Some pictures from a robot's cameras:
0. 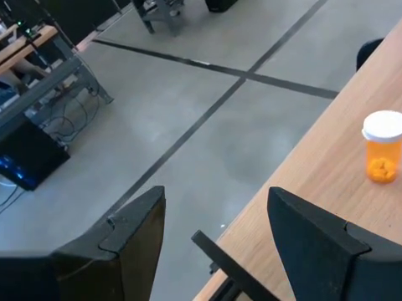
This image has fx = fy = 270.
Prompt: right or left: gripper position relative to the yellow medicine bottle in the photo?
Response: Left

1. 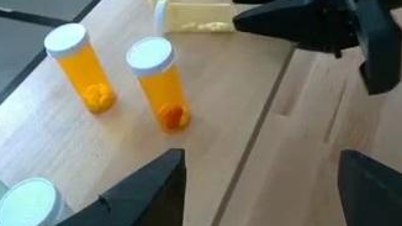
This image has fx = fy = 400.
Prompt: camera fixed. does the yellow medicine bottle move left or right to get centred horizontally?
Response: Right

